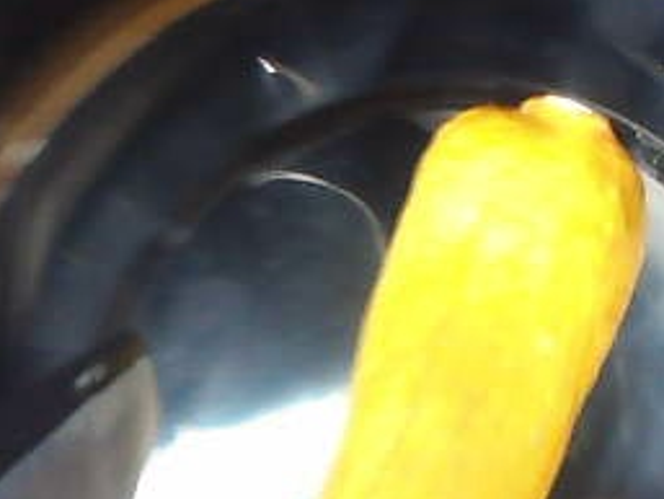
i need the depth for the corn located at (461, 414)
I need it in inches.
6.4 in

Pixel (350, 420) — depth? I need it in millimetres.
171 mm

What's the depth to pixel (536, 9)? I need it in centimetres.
22.2 cm

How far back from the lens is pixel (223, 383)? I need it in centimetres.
23.7 cm

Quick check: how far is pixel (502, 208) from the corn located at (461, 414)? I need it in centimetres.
3.0 cm

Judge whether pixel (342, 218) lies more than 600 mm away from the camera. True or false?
False

